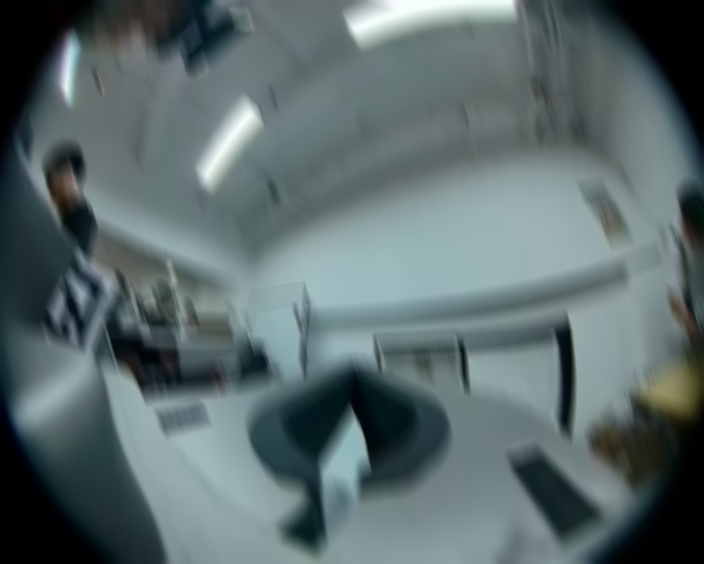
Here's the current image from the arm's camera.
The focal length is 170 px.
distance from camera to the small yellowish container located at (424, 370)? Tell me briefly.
Looks like 0.82 metres.
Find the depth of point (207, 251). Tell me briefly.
Somewhere near 2.41 metres.
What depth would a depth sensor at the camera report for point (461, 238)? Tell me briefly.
It's roughly 1.17 metres from the lens.
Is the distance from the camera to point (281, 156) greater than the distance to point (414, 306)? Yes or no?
yes
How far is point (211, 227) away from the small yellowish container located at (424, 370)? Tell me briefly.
Around 3.78 metres.
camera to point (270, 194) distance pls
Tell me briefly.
I'd estimate 1.82 metres.
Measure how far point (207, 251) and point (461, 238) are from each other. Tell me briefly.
3.70 metres or so.
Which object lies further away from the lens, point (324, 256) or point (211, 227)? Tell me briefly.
Point (211, 227), by depth.
